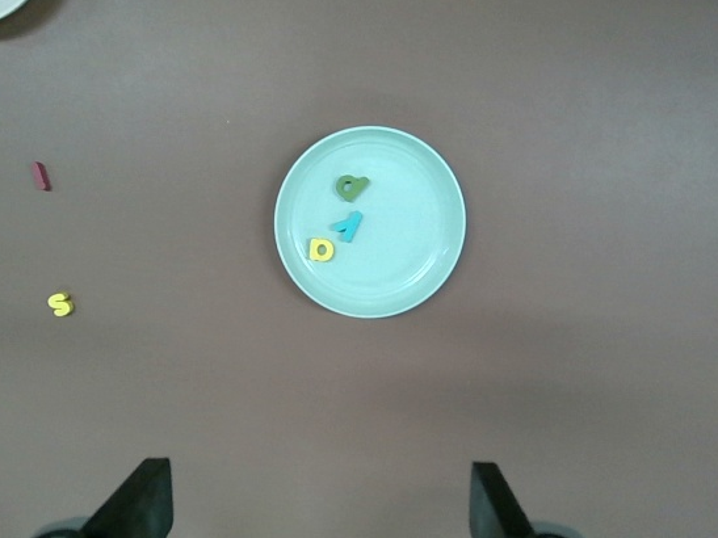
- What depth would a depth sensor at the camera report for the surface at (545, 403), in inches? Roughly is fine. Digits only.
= 24
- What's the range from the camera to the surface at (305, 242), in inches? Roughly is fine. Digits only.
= 22
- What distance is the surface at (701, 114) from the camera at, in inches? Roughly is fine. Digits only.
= 22
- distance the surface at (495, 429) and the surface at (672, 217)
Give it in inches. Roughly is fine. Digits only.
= 12
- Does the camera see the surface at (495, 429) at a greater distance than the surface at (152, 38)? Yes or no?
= Yes
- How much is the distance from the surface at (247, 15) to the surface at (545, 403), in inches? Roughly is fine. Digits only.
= 21
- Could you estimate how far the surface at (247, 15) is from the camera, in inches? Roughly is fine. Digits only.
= 20
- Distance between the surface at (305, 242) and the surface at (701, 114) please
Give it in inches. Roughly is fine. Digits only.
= 18
